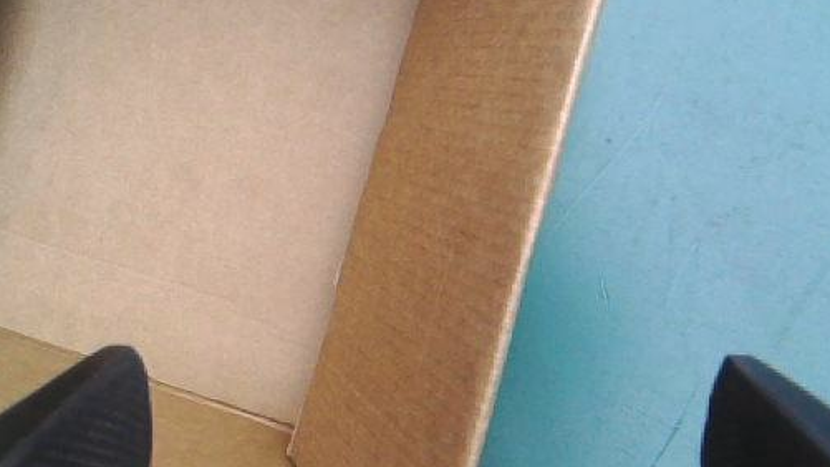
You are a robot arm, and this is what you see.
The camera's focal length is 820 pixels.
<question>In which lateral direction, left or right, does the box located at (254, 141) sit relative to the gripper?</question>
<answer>Left</answer>
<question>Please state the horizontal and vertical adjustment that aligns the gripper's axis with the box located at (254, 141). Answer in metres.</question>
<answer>Left 0.067 metres and down 0.020 metres</answer>
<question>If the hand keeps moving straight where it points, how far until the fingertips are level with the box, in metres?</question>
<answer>~0.201 metres</answer>
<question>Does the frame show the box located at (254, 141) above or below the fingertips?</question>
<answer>Above</answer>
